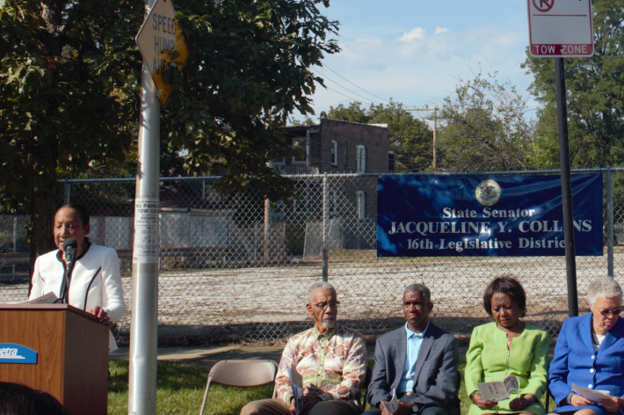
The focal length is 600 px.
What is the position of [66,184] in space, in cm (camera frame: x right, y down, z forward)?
(-329, -31, 806)

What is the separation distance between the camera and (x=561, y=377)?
4102 millimetres

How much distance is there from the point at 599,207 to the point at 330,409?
4621 mm

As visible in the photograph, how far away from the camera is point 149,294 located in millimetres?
3947

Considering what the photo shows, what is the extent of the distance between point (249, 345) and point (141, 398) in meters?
4.24

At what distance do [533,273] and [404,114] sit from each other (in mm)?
47186

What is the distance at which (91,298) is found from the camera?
4.05 m

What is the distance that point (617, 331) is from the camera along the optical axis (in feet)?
13.0

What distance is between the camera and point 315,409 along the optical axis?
13.3ft

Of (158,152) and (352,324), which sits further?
(352,324)

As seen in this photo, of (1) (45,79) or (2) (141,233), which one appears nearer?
(2) (141,233)

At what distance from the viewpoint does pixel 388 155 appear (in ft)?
167

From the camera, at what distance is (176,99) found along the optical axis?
5672 millimetres

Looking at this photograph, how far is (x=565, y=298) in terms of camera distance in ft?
41.0

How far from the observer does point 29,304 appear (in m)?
3.22

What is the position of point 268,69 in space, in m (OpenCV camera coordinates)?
(-0.46, -1.45, 6.33)

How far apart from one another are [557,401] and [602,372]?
35cm

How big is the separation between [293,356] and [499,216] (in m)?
3.68

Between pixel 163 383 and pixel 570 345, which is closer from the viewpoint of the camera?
pixel 570 345

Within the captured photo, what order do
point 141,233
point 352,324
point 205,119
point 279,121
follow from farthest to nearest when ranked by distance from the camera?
point 352,324, point 279,121, point 205,119, point 141,233

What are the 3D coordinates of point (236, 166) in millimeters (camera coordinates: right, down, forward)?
(-945, -514, 7574)

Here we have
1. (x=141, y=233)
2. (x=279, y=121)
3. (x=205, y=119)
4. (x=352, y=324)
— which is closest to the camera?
(x=141, y=233)

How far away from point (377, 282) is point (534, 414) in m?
13.4
